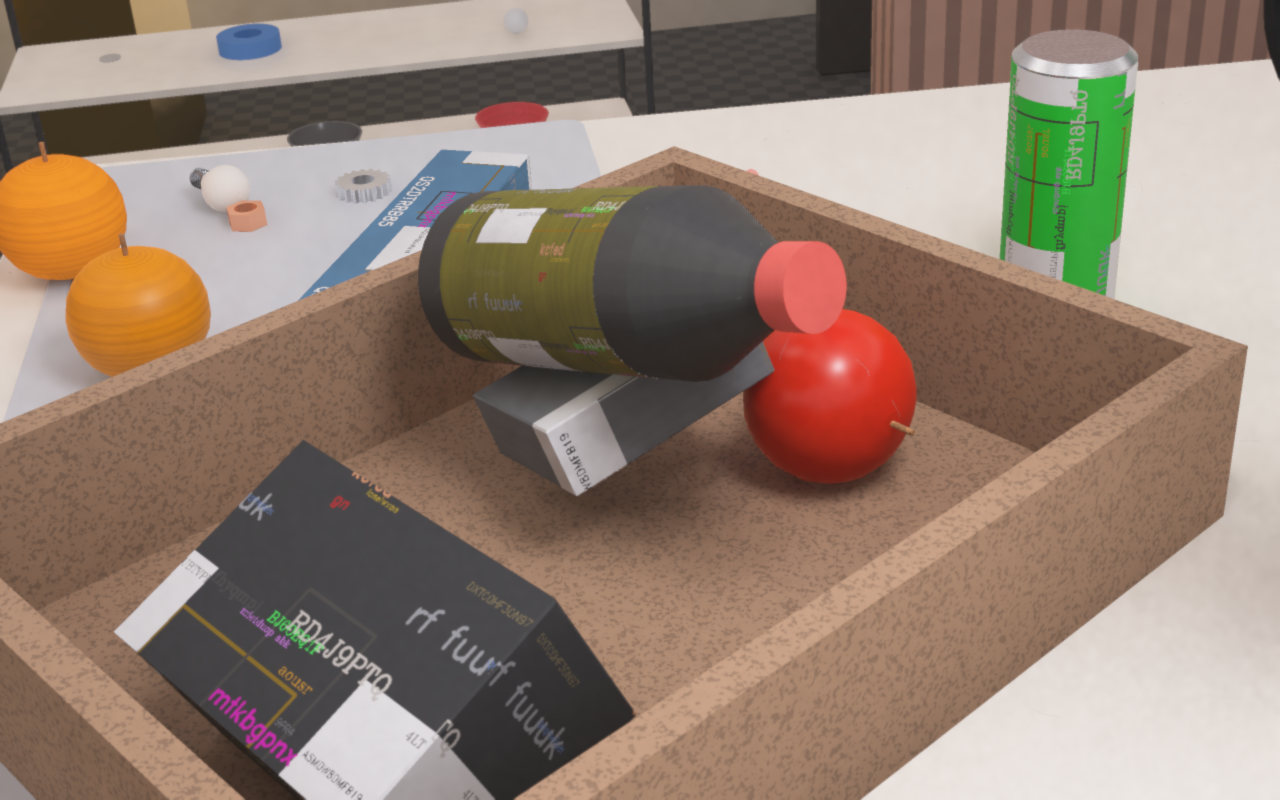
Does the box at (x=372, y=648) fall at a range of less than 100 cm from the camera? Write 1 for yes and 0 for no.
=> 1
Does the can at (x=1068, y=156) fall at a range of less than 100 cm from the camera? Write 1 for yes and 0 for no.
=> 1
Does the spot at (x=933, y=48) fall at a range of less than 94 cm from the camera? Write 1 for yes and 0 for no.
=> 0
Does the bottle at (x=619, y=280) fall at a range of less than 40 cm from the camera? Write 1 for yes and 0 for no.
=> 0
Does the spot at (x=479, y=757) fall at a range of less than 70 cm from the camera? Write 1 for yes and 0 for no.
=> 1
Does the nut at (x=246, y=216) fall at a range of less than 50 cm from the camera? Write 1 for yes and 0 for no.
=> 0
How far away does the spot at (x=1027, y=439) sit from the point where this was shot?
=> 70.9 cm
